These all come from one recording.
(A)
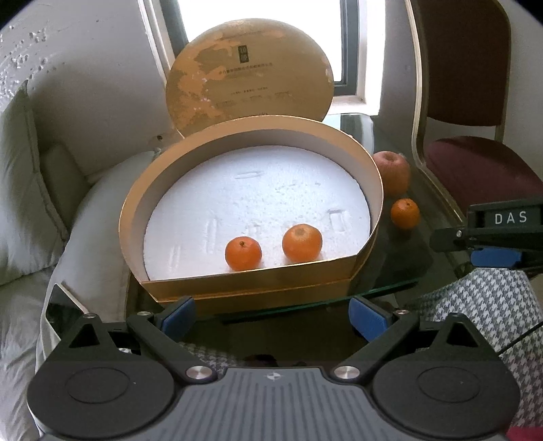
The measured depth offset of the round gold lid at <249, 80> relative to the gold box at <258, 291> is 18.3 cm.
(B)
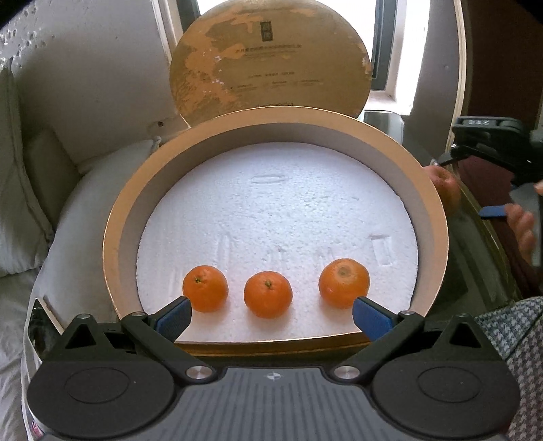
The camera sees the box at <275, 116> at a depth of 34.6 cm.
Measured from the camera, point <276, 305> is 21.5 cm away.
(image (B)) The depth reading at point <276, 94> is 36.8 cm.
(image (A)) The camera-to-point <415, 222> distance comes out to 32.1 cm.
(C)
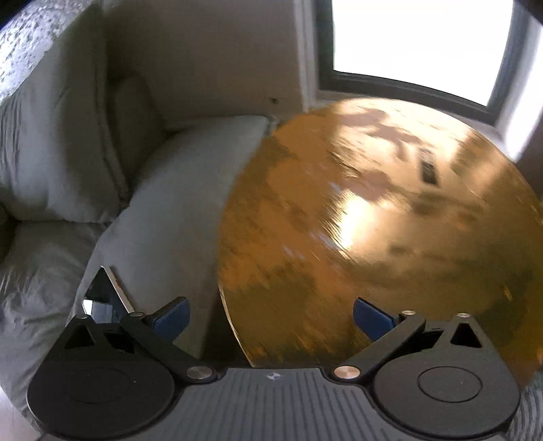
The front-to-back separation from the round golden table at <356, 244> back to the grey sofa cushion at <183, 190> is 16.5 cm.
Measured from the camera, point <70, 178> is 35.1 cm away.
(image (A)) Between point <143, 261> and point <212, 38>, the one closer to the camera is point <143, 261>.
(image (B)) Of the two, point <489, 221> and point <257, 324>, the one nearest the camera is point <257, 324>.
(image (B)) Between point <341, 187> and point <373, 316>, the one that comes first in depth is point <373, 316>.
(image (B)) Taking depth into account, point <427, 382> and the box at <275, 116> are 37.2 cm apart.
